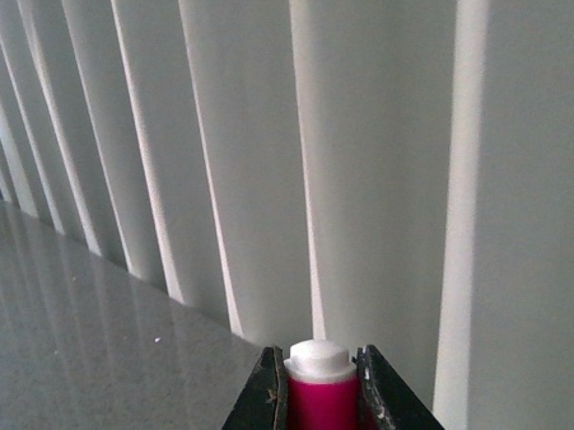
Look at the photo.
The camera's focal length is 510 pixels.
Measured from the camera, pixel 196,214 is 659 millimeters away.
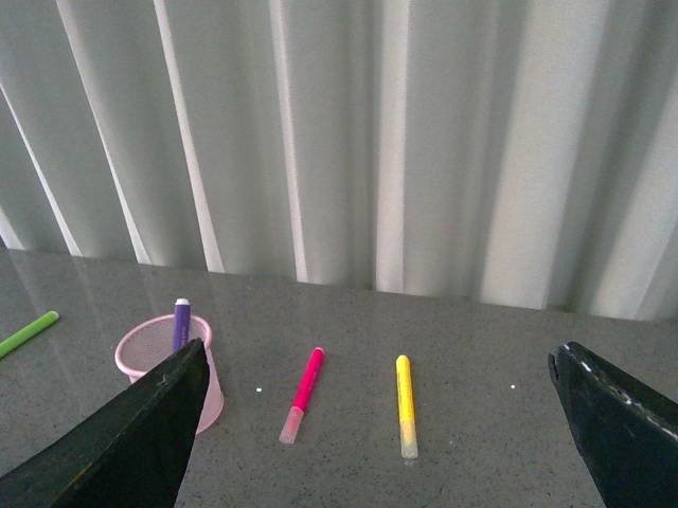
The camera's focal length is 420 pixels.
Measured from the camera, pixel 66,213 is 746 millimeters away.
